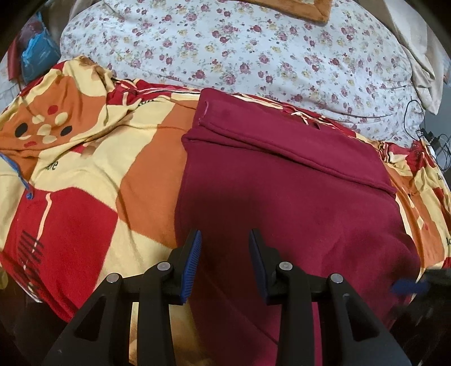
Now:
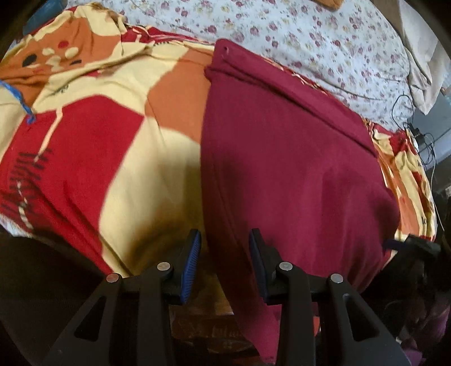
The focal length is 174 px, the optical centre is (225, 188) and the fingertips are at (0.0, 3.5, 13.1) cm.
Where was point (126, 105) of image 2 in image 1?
[101, 199]
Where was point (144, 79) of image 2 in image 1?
[119, 162]
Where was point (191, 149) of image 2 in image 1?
[164, 251]
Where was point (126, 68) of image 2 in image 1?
[103, 148]
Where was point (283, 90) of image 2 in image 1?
[276, 149]
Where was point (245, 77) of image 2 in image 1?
[228, 141]
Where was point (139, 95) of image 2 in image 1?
[113, 185]
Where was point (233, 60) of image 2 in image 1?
[212, 122]
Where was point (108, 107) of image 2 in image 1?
[85, 202]
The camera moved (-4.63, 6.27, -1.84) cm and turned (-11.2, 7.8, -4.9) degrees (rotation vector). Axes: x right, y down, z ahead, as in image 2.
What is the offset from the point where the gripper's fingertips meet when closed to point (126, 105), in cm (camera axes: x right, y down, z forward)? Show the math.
Match in image 1: (101, 199)
Lens distortion: too large to triangulate
Estimated depth ≈ 15.0 cm
Right of the camera ≈ -10.8 cm
Down from the camera ≈ -9.1 cm
Offset = (right, down, depth) − fingertips = (-10.8, -9.1, 15.0) − (0.0, 3.5, 13.1) = (-10.8, -12.6, 1.9) cm
Is that point where the fingertips would close? no
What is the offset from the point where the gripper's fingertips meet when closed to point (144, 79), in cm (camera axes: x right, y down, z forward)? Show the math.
Match in image 1: (119, 162)
Lens distortion: significant, but it mostly cancels in the depth
Corrected for the turn = (119, 162) rotated by (11.2, -7.8, 4.9) degrees = (80, 109)
Shift in x = 80 − 144 = -64 px
Pixels from centre = 80 − 225 = -145 px
Depth = (focal length × move right − pixels from centre × move ahead) ÷ shift = (174 × (-4.63) − (-145) × (-1.84)) ÷ (-64) = (-805.62 − 266.8) ÷ (-64) = -1072.42 ÷ (-64) = 16.8 cm
Right of the camera ≈ -10.3 cm
Down from the camera ≈ -13.7 cm
Offset = (right, down, depth) − fingertips = (-10.3, -13.7, 16.8) − (0.0, 3.5, 13.1) = (-10.3, -17.2, 3.7) cm
Is that point where the fingertips would close? no
